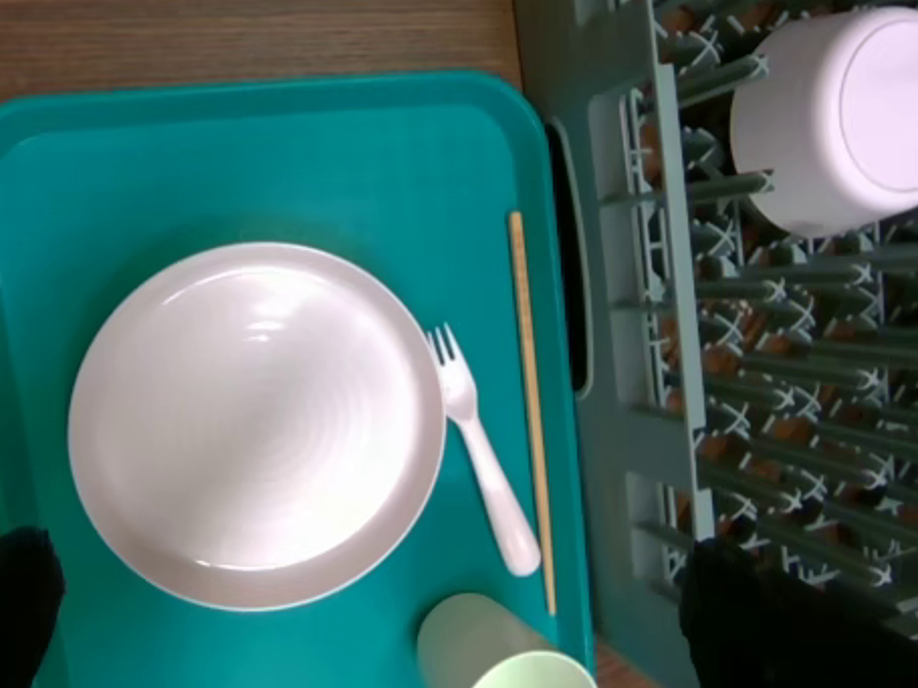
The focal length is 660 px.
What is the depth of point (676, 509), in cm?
31.8
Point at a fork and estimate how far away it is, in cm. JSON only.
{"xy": [507, 519], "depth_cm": 37.4}
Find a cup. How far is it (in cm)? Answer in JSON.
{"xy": [485, 654], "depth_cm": 30.7}
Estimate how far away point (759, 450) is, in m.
0.396
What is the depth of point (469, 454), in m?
0.374
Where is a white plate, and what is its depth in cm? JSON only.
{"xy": [261, 422], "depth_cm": 34.4}
